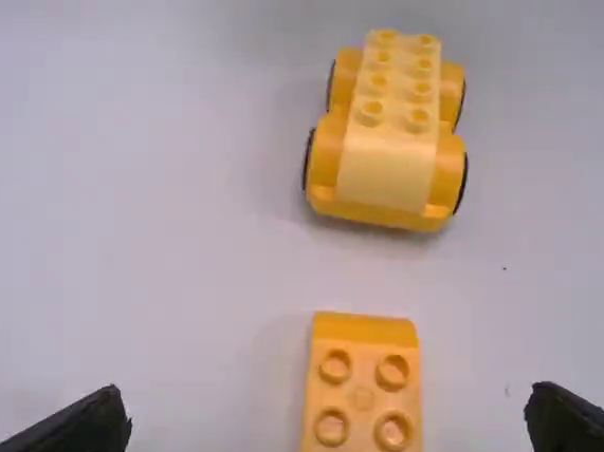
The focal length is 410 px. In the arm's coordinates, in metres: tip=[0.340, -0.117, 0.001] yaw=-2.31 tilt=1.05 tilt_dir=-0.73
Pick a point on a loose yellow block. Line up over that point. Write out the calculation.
Loose yellow block: pixel (364, 417)
Where the gripper would land: (330, 423)
Gap right in the picture ≈ 0.009 m
Gap up in the picture ≈ 0.002 m
Picture right, in the arm's axes = (cos(yaw), sin(yaw)) = (cos(-2.31), sin(-2.31)) = (-0.674, -0.739)
Picture up, in the arm's axes = (-sin(yaw), cos(yaw)) = (0.739, -0.674)
Move = gap right × picture right + gap up × picture up = 0.009 × (-0.674, -0.739) + 0.002 × (0.739, -0.674) = (-0.005, -0.008) m
Goal = tip + move = (0.340, -0.117) + (-0.005, -0.008) = (0.335, -0.125) m
Length of the move = √((-0.005)² + (-0.008)²) = 0.009 m
Lined up before moving (within 0.02 m)? 0.009 < 0.02, so yes
